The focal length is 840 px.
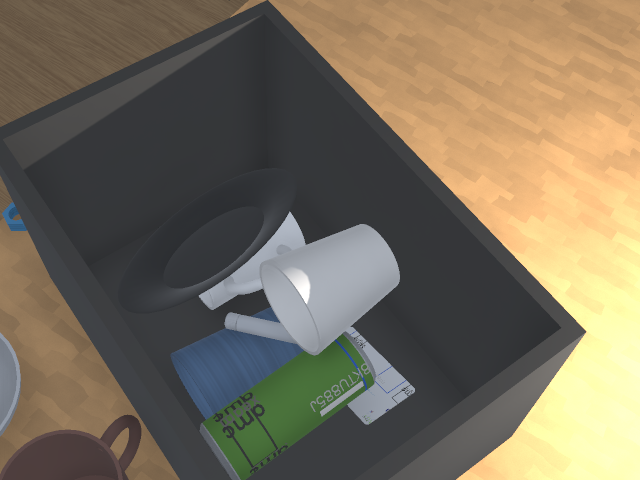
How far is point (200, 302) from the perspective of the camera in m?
0.810

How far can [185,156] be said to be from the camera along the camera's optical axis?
2.598 feet

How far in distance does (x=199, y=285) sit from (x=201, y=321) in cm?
13.7

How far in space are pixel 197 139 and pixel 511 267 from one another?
33.3 centimetres

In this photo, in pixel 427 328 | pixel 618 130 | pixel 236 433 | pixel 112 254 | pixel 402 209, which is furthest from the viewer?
pixel 618 130

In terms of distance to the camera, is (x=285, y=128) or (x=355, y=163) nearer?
(x=355, y=163)

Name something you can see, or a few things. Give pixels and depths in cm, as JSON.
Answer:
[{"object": "can", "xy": [287, 406], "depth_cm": 62.2}]

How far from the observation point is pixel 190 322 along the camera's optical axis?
0.799 metres

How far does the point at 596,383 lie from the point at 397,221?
0.258 meters

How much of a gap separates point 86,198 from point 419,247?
296 millimetres

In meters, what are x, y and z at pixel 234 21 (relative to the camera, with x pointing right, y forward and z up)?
(-0.071, 0.705, 0.182)

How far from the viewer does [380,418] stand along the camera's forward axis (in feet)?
2.482

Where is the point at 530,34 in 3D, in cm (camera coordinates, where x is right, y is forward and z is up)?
(25.3, 101.6, 24.7)

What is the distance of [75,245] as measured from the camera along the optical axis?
0.788 meters

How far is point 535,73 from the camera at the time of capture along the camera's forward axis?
983 millimetres

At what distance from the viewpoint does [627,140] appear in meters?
0.936

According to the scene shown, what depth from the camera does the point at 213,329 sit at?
79.6 cm

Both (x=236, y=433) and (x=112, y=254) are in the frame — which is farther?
(x=112, y=254)
